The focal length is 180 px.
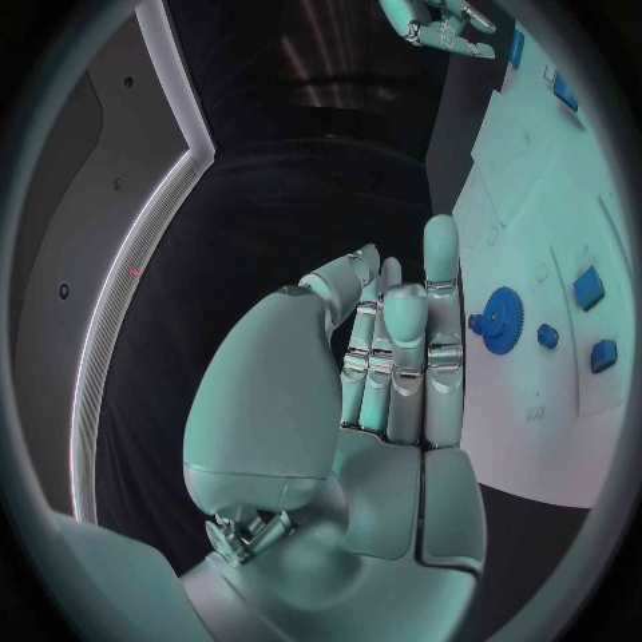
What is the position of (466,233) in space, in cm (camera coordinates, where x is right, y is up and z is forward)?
(26.1, 12.7, 25.1)

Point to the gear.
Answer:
[502,323]

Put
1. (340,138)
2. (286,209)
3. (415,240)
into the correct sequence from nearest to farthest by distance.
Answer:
(415,240) → (286,209) → (340,138)

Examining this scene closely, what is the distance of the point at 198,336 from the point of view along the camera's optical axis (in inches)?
24.87

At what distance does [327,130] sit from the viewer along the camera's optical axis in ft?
3.015

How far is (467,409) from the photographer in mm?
183

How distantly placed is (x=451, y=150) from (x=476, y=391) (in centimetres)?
44.9

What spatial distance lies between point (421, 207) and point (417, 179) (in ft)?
0.618

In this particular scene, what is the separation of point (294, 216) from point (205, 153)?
115.9 centimetres

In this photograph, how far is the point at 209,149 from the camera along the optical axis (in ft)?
3.508

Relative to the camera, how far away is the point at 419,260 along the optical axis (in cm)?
61.4

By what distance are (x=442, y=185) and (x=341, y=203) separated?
1.497 ft

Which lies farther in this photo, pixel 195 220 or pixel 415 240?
pixel 195 220

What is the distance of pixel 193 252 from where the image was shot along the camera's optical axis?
2.593ft

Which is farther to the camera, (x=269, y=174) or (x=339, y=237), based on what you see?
(x=269, y=174)

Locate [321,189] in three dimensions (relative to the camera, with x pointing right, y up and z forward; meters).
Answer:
(-0.008, 0.514, 0.794)

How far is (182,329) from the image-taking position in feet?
2.140

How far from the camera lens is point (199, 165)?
1040 millimetres
